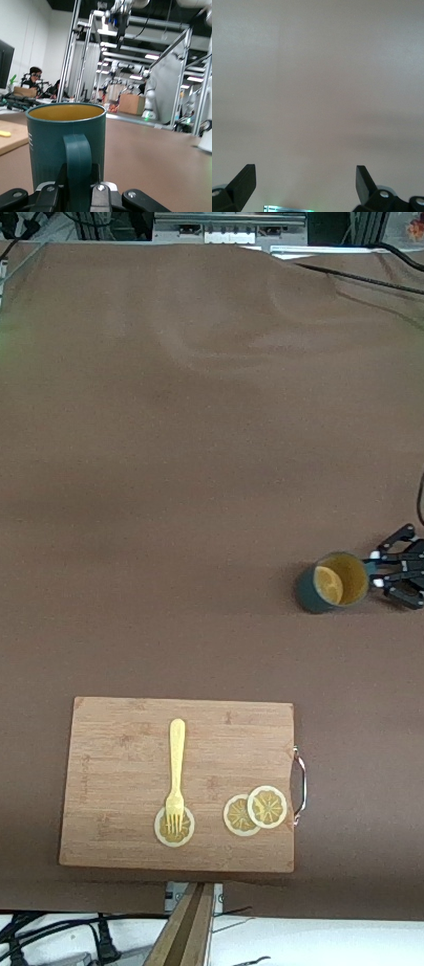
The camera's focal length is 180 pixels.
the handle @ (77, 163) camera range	125 mm
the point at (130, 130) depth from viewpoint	1121 mm
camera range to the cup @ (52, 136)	140 mm
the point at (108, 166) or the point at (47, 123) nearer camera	the point at (47, 123)
